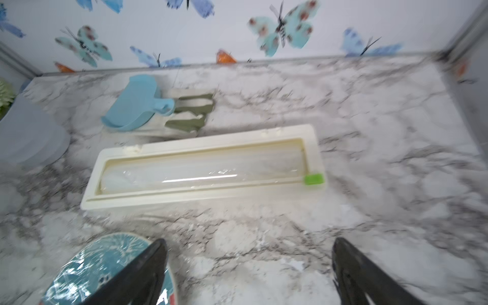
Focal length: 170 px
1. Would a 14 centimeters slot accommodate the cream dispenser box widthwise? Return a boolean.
True
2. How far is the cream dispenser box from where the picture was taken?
Roughly 25.4 centimeters.
